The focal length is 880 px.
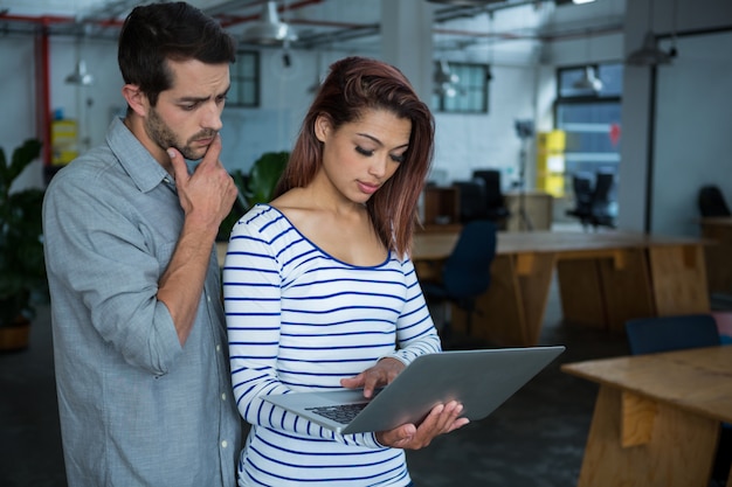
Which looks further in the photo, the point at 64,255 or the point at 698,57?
the point at 698,57

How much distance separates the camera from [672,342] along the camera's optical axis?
3275mm

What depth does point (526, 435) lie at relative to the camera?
4523 mm

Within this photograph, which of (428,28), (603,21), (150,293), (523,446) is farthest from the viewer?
(603,21)

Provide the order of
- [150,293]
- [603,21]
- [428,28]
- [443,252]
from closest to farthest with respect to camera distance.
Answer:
[150,293] < [443,252] < [428,28] < [603,21]

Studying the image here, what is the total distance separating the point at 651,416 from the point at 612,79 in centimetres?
1290

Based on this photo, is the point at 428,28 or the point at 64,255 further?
the point at 428,28

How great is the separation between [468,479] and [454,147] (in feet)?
35.6

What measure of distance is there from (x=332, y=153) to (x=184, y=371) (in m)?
0.48

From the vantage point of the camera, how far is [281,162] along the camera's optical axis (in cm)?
448

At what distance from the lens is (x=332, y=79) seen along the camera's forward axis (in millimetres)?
1620

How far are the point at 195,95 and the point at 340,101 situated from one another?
0.88ft

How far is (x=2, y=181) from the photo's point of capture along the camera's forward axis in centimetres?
588

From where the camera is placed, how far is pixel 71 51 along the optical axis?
44.7 ft

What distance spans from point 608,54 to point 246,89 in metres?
6.32

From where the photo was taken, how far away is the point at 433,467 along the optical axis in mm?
4043

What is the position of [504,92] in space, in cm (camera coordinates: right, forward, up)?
(226, 1435, 246)

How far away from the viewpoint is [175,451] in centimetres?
150

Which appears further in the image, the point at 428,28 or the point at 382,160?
the point at 428,28

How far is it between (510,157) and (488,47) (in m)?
2.02

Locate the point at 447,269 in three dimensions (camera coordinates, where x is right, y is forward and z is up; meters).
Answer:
(0.56, 6.01, -0.18)

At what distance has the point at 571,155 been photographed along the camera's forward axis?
15516 millimetres

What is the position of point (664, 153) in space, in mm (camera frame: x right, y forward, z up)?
(3072, 9039, 926)
